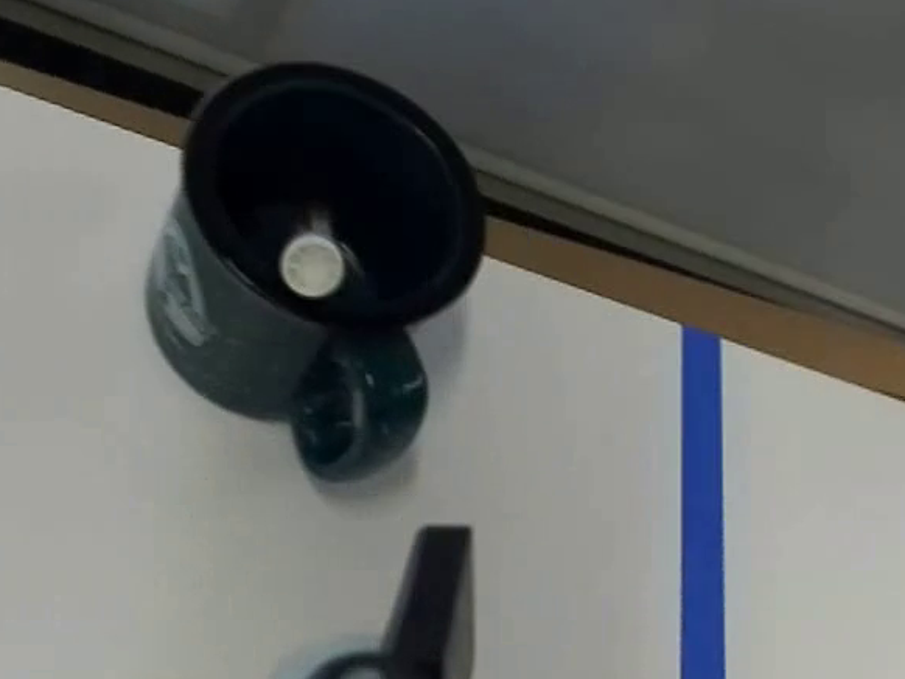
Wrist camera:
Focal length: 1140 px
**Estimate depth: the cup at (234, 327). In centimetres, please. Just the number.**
37.6

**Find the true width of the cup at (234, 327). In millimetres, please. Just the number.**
91

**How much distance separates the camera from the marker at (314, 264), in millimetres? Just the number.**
349

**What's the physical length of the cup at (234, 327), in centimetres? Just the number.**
13.0

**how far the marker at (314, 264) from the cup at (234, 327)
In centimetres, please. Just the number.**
4.5

